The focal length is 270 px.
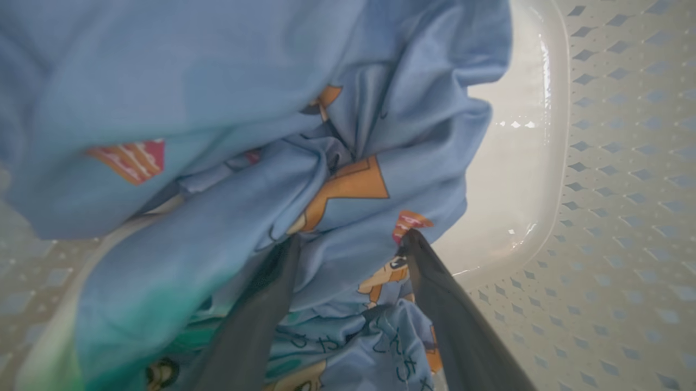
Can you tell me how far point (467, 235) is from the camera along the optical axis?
8.06 inches

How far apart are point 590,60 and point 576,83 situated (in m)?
0.016

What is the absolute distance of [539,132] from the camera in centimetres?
19.0

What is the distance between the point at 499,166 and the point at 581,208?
6.8 centimetres

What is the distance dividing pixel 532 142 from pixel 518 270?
103mm

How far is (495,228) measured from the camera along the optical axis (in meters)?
0.209

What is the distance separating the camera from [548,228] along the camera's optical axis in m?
0.206

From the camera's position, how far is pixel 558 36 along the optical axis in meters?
0.163

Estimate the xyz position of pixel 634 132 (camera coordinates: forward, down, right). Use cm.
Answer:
(15.3, -3.4, 17.6)

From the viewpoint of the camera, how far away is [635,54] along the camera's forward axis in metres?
0.140

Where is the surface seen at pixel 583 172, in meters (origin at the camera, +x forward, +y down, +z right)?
(0.185, -0.011, 0.170)

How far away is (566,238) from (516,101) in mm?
112

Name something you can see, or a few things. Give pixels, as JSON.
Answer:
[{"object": "cream perforated plastic basket", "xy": [598, 163]}]

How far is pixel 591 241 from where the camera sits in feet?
0.593

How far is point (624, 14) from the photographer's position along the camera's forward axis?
0.136 meters
